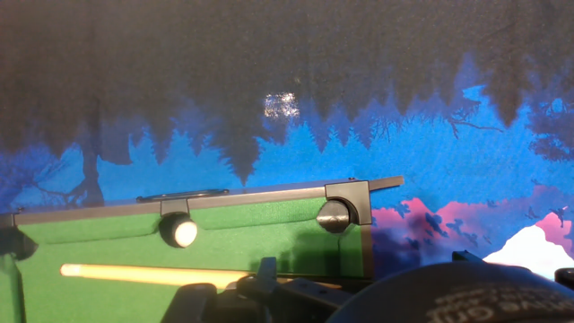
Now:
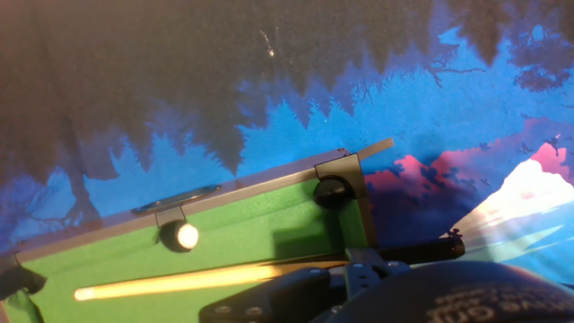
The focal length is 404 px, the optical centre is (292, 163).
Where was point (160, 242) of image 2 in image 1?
[157, 232]
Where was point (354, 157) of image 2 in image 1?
[365, 184]
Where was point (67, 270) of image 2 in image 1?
[60, 242]
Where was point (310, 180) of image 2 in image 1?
[318, 198]
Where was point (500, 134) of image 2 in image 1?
[508, 194]
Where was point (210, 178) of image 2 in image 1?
[219, 182]
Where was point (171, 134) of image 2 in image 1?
[191, 132]
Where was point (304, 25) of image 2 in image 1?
[338, 56]
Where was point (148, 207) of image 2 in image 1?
[154, 197]
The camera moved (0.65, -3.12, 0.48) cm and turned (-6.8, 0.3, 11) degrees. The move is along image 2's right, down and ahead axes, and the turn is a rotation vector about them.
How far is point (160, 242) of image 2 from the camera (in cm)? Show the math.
Same point in image 1: (157, 232)
Lens distortion: small
Corrected for the turn = (157, 232) rotated by (6.8, -0.3, -11) degrees = (168, 208)
Disparity in y = 208 - 242 = -34 px
Pixels from centre = 208 - 163 = 45 px
Depth = (focal length * move down - pixels from centre * move ahead) / disparity = (404 * (-3.12) - 45 * 0.48) / (-34) = (-1260.48 - 21.6) / (-34) = -1282.08 / (-34) = 37.7 cm
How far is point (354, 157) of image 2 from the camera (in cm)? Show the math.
Same point in image 1: (365, 184)
Lens distortion: small
Corrected for the turn = (365, 184) rotated by (6.8, -0.3, -11) degrees = (361, 122)
Disparity in y = 122 - 157 = -35 px
Pixels from centre = 122 - 163 = -41 px
Depth = (focal length * move down - pixels from centre * move ahead) / disparity = (404 * (-3.12) - (-41) * 0.48) / (-35) = (-1260.48 - (-19.68)) / (-35) = -1240.8 / (-35) = 35.5 cm
